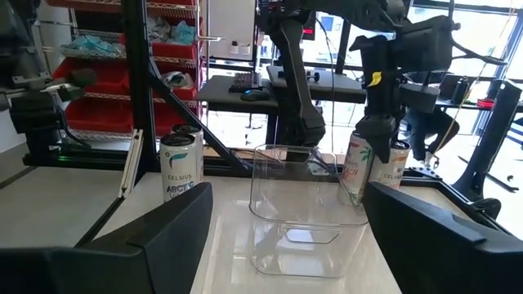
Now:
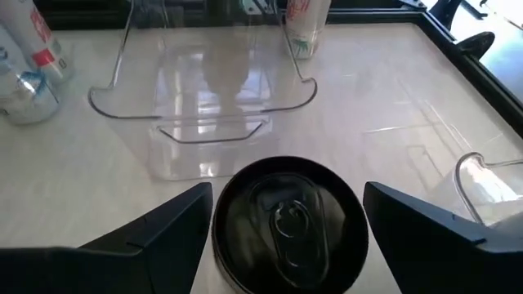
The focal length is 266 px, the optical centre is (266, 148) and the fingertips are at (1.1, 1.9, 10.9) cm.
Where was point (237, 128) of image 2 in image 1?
[323, 235]
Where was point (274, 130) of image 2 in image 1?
[343, 243]
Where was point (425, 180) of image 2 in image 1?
out of view
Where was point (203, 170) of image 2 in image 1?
[293, 267]
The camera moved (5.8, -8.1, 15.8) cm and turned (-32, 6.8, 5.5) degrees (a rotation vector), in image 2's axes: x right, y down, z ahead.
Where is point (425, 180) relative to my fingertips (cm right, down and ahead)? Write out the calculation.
Match in image 1: out of view, so can't triangulate
Depth by eye ≈ 29.5 cm
Right of the camera ≈ 17.8 cm
Down from the camera ≈ 3.5 cm
From the fingertips = (right, down, depth) - fingertips = (17.8, 3.5, 29.5) - (1.1, 1.9, 10.9) = (16.7, 1.6, 18.6) cm
Between the fingers? no
